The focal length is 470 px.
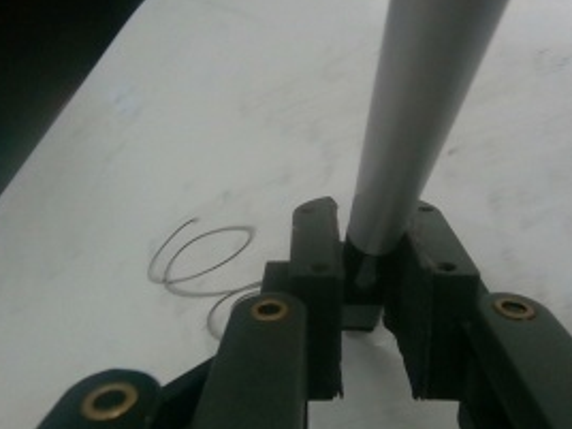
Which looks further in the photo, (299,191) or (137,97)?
(137,97)

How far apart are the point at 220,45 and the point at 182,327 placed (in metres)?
0.127

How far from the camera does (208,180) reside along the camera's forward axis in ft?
0.574

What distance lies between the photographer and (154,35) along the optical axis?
0.247m

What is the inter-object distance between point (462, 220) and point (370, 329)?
0.132 ft

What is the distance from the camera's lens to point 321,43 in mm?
176

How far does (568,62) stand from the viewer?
0.120m

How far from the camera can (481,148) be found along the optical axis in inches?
4.85

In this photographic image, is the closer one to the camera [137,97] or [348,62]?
[348,62]

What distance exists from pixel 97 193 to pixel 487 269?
166mm

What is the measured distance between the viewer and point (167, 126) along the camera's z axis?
204mm

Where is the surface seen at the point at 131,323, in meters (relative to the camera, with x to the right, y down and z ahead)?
(-0.053, 0.037, 0.164)

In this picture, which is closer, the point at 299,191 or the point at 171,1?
the point at 299,191

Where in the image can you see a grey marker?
(425, 94)

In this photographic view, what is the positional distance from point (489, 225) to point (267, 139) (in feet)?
0.278

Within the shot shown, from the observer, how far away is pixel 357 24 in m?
0.170

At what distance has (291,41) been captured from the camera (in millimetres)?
186

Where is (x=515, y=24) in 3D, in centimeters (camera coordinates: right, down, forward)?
(6.9, -5.7, 13.4)
